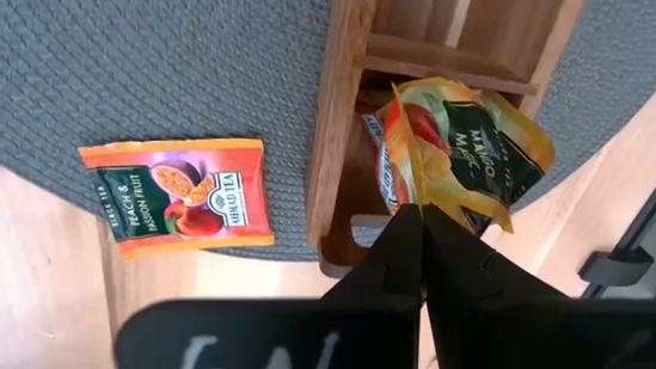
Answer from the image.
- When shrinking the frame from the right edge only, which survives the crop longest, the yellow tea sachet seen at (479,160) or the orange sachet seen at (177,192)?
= the orange sachet
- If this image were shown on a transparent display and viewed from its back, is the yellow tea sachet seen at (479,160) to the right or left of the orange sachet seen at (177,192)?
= left
